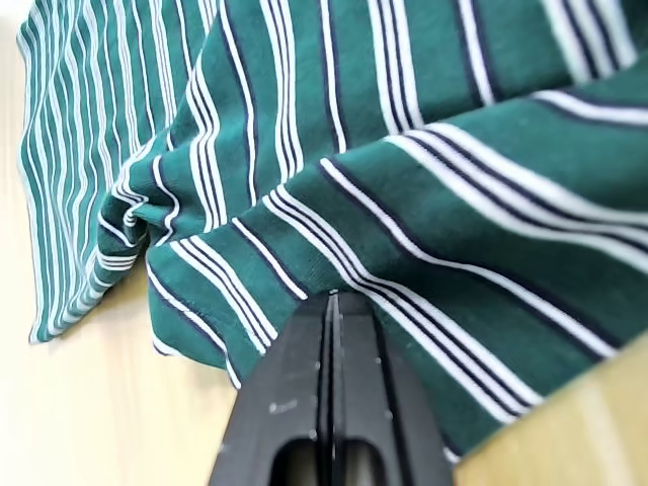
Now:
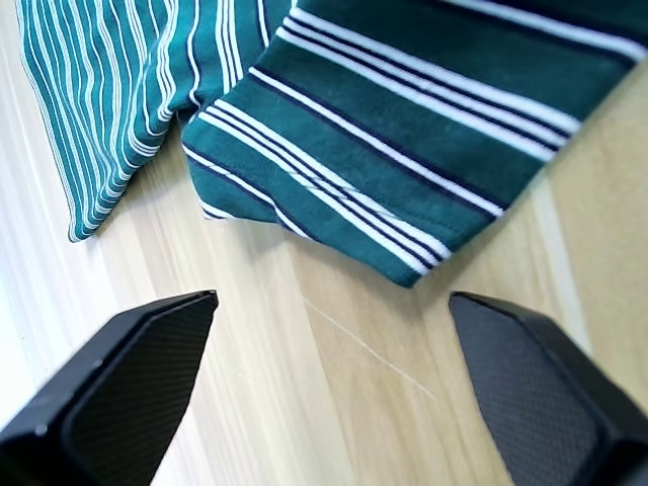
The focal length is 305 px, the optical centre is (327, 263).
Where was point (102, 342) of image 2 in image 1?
on the gripper
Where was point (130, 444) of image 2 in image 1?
on the gripper
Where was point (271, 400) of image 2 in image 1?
out of view
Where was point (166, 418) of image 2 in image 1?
on the gripper
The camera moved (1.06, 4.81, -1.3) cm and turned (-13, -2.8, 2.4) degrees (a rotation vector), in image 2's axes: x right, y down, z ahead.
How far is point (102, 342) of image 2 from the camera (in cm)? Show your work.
In image 1: it moves with the camera, so can't triangulate
Depth ~ 6.1 cm
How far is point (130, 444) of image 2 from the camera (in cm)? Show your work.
In image 1: it moves with the camera, so can't triangulate
Depth ~ 6.0 cm
